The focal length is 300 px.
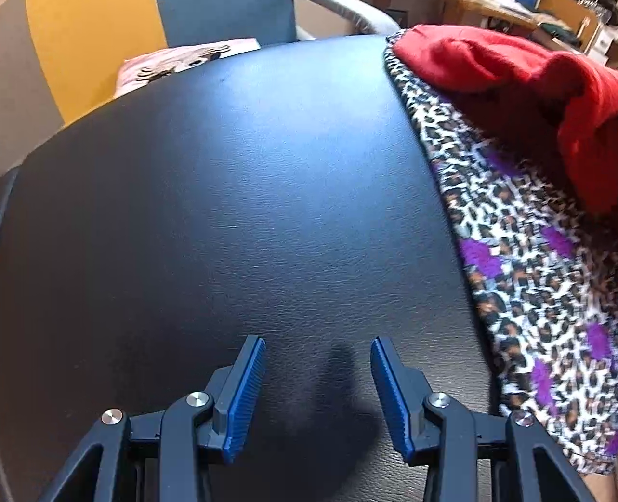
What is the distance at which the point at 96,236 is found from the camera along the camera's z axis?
19.2 cm

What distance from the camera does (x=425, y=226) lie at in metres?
0.187

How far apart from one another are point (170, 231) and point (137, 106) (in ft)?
0.687

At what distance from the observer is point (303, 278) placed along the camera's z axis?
0.173m

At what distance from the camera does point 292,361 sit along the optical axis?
0.151 meters

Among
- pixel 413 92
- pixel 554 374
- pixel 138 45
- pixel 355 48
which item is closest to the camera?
pixel 554 374

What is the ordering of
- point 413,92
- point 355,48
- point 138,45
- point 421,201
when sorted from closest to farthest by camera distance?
point 421,201
point 413,92
point 355,48
point 138,45

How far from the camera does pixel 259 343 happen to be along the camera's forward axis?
0.115 m

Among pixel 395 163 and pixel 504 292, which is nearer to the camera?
pixel 504 292

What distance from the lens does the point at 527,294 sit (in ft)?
0.480

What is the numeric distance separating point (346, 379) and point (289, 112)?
0.737 feet

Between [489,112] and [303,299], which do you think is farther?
[489,112]

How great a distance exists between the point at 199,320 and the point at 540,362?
0.203 metres

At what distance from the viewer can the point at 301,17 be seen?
941mm

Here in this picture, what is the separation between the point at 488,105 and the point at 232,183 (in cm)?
25.0

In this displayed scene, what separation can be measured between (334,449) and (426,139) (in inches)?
9.14

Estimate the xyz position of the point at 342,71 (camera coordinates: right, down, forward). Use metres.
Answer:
(0.036, -0.202, 0.285)

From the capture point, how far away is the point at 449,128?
0.222 m

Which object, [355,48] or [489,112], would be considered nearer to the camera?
[489,112]

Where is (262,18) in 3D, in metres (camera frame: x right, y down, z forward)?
(-0.138, -0.661, 0.633)

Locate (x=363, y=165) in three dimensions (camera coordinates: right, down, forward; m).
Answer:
(0.041, -0.064, 0.213)

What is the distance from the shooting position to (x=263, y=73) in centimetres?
28.7

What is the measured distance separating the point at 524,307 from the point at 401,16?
1.303 metres
